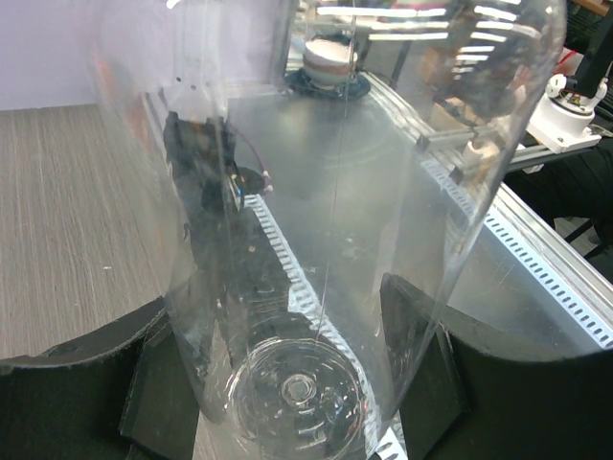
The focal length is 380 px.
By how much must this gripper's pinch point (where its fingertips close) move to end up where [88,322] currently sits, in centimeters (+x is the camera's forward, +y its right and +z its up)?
(25.0, -23.1, -7.9)

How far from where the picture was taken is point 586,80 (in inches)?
28.13

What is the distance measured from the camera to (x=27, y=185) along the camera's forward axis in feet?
1.659

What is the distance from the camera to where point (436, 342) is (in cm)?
8.6

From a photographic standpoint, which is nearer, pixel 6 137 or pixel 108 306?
pixel 108 306

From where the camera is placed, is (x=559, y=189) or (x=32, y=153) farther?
(x=559, y=189)

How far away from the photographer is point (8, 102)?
59.7 cm

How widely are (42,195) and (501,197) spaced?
742 mm

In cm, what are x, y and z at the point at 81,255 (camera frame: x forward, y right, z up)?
(45.1, -27.3, -2.8)

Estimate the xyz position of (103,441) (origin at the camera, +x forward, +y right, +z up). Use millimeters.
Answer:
(67, -37, -38)

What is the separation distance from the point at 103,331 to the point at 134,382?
1.9 centimetres

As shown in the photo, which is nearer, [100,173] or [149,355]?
[149,355]

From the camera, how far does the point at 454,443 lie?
0.079 meters

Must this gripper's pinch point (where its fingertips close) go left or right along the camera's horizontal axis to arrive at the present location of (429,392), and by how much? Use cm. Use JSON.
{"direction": "right", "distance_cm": 3.3}

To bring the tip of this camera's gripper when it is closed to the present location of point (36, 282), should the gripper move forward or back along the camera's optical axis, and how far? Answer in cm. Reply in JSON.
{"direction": "forward", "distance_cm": 26.9}

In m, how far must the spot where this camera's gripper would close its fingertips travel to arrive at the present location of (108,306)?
0.351

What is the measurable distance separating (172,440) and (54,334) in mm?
371

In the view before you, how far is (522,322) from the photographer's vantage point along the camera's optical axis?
0.513m

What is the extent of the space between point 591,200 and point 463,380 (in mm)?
1177

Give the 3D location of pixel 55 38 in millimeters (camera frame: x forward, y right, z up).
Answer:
(577, -392, 300)

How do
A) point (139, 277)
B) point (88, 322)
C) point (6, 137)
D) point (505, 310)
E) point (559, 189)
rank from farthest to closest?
point (559, 189), point (6, 137), point (505, 310), point (139, 277), point (88, 322)

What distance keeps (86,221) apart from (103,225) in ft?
0.075

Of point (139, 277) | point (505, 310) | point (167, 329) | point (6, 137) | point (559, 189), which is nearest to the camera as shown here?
point (167, 329)

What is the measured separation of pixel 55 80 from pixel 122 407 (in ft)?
2.373

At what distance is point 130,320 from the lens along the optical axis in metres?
0.092

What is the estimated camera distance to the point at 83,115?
2.056 feet

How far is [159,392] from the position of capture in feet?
0.285
